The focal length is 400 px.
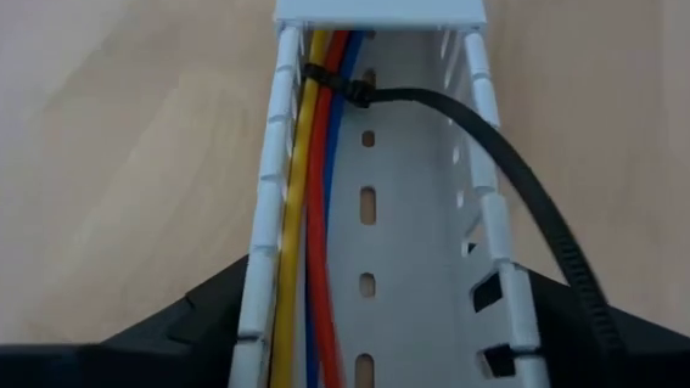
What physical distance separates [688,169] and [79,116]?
0.704 ft

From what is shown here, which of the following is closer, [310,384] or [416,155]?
[310,384]

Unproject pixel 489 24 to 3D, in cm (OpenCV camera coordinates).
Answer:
(6.0, -7.1, 16.5)

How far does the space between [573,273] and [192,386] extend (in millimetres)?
63

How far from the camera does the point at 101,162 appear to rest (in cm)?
13.5

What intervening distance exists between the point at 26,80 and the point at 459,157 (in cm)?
17.0

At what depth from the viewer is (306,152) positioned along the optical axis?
0.355 ft

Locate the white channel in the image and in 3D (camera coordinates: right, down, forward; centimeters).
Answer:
(408, 215), at (2.0, 0.7, 12.3)

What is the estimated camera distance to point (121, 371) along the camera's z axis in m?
0.04

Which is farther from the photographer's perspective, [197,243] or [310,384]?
[197,243]

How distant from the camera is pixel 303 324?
3.99 inches

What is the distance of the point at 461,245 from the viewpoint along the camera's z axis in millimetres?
109

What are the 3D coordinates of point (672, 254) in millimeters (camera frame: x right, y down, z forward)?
(97, 18, 117)

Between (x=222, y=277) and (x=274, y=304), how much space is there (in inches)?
0.51

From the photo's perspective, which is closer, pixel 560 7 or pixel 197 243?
pixel 197 243

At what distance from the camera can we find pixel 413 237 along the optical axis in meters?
0.12

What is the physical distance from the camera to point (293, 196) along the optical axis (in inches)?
3.99

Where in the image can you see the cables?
(315, 215)

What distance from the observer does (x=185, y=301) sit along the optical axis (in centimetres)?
7.2
